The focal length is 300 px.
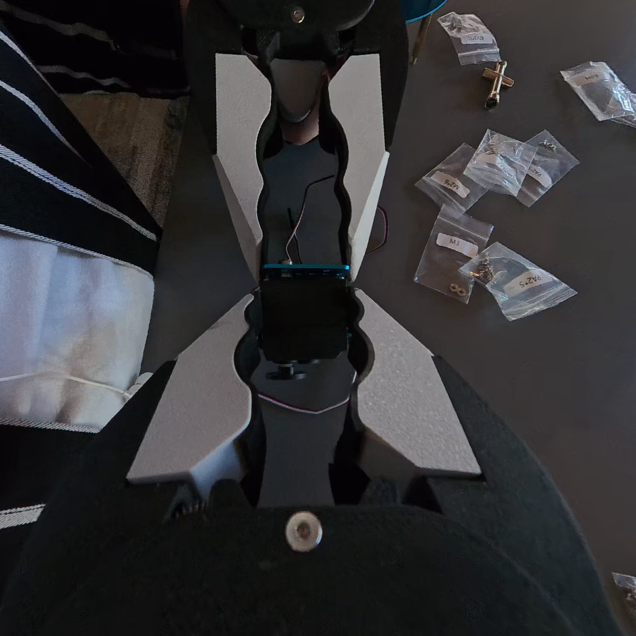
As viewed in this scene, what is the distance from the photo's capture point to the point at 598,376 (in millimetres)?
195

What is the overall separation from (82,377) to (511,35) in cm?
42.7

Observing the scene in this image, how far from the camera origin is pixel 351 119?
141mm

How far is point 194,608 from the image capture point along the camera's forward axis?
0.136 ft

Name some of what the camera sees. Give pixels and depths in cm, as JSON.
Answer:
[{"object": "brass cross wrench", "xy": [497, 83], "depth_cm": 25.4}, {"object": "black servo", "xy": [303, 318], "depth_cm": 14.2}]

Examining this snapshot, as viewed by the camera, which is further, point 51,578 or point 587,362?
point 587,362

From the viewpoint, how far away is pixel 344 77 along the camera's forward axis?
137 mm

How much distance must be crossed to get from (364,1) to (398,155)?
121 mm

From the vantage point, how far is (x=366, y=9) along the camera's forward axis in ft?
0.426

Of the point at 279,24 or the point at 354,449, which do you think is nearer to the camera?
the point at 354,449

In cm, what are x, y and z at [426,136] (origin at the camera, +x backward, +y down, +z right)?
(-24.7, -14.5, 8.7)

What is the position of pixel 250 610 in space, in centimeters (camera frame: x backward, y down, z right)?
(-4.1, 4.1, -0.9)

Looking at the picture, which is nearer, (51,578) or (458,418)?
(51,578)

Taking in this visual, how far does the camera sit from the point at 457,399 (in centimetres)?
8.0

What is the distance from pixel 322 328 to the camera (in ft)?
0.465

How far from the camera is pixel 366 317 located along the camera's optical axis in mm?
113

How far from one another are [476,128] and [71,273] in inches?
11.81

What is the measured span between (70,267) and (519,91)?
1.161ft
